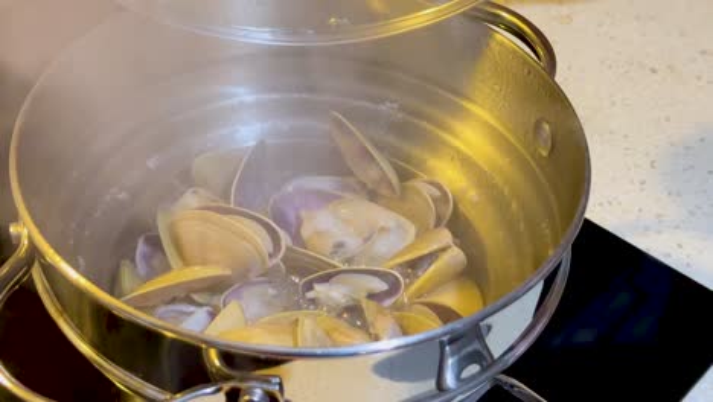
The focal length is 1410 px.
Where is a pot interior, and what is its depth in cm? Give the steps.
Position in the image: (287, 102)
Edges: (17, 130), (584, 139)
Apparent size = √((584 - 17)² + (139 - 130)²) = 567 px
Physical size ≈ 23.5 cm
Distance = focal length × physical size / apparent size = 1410 × 23.5 / 567 = 58.4 cm
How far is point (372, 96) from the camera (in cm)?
61.3
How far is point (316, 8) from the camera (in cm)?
56.9
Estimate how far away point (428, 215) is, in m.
0.569
